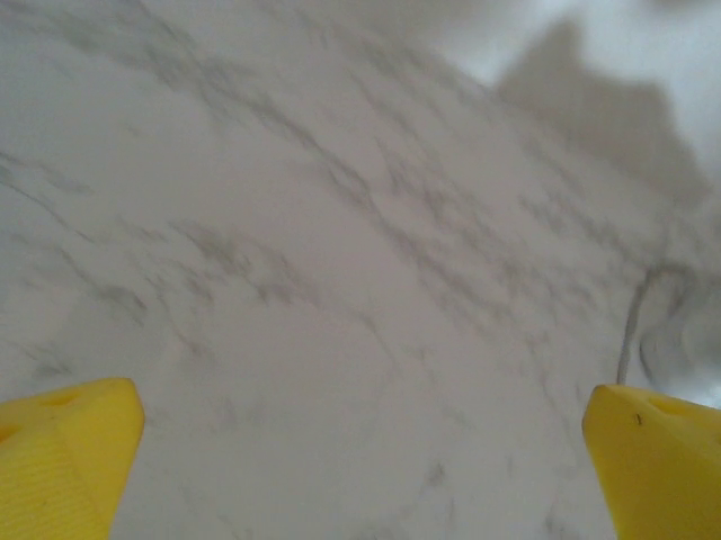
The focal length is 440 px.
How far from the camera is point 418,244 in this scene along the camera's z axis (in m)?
0.327

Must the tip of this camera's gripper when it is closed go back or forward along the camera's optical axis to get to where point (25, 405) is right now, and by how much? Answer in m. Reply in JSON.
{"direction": "back", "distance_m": 0.017}

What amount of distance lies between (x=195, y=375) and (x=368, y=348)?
3.94 inches

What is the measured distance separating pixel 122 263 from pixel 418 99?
312mm

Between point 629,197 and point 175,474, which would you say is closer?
point 175,474

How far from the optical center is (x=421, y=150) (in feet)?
1.268

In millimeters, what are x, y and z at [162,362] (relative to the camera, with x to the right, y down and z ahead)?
(-93, 45, 209)

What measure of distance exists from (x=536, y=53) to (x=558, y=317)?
29.3 centimetres

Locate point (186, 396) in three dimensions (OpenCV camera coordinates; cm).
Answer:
(-8.1, 6.1, 20.7)

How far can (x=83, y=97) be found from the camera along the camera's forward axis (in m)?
0.257

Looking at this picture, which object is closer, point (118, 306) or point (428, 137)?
point (118, 306)

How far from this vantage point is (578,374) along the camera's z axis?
34.2 cm

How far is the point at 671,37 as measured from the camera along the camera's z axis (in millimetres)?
439

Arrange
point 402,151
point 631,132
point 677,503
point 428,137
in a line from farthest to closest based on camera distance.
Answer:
point 631,132 → point 428,137 → point 402,151 → point 677,503

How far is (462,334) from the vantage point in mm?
306

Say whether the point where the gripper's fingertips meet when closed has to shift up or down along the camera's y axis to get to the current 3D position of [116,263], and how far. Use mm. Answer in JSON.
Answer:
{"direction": "up", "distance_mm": 32}

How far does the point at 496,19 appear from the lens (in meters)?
0.446

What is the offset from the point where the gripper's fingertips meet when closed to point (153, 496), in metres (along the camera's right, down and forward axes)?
(-0.087, 0.066, 0.087)

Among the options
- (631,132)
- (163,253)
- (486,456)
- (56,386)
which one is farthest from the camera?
(631,132)

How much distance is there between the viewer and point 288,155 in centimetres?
31.0

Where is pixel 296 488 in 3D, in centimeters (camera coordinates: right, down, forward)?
(-3.0, 10.6, 20.9)

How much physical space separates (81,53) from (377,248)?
0.224 meters

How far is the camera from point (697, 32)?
43.2cm

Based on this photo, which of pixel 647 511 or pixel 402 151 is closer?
pixel 647 511

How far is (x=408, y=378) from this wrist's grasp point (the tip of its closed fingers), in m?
0.179

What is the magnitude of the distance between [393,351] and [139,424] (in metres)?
0.190

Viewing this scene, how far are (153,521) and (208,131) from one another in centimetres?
22.3
